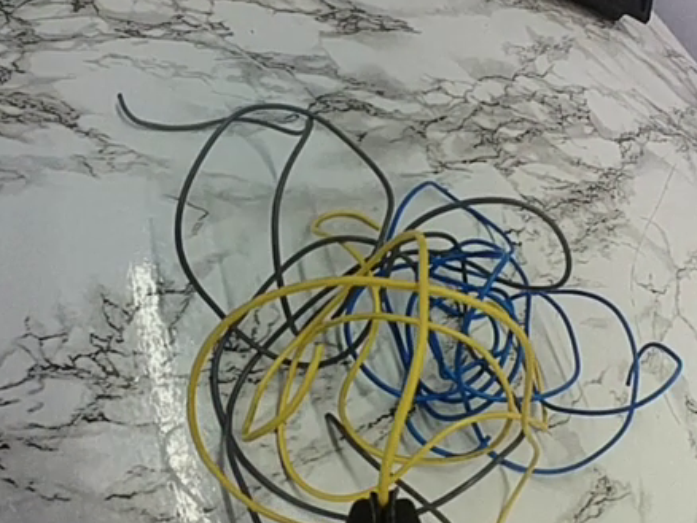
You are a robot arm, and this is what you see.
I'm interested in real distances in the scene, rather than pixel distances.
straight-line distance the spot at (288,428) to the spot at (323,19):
8.3 inches
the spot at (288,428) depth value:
6.1 inches
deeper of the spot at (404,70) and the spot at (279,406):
the spot at (404,70)
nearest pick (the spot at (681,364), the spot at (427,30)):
the spot at (681,364)
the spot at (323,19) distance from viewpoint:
10.5 inches
